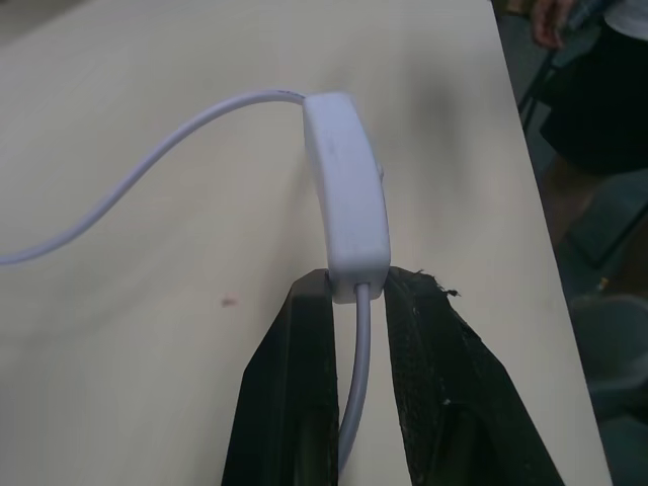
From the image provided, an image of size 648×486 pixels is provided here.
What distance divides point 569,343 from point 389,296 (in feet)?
0.464

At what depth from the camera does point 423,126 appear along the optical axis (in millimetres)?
286

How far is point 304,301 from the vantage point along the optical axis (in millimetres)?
78

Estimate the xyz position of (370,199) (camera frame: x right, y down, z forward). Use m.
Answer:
(0.010, -0.010, 0.091)

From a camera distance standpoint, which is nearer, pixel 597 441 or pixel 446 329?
pixel 446 329

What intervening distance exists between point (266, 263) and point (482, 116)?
0.204 meters

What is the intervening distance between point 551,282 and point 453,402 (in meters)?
0.176

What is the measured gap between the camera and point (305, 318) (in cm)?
7.4

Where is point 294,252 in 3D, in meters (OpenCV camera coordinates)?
(-0.015, 0.004, 0.207)

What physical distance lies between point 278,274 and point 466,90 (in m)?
0.231

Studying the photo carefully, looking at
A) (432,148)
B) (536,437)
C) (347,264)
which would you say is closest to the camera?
(536,437)

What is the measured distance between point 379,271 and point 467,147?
8.51 inches

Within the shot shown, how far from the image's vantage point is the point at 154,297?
0.601 feet

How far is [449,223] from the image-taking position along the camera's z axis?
22.5 centimetres

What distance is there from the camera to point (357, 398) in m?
0.087

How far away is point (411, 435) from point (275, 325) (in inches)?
1.27

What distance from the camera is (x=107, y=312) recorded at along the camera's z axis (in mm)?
177

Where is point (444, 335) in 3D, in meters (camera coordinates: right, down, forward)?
(0.021, 0.016, 0.069)

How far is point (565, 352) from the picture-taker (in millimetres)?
180

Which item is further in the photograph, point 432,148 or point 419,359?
point 432,148

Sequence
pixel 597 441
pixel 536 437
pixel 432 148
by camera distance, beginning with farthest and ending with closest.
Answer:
1. pixel 432 148
2. pixel 597 441
3. pixel 536 437

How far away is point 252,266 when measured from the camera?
0.200m
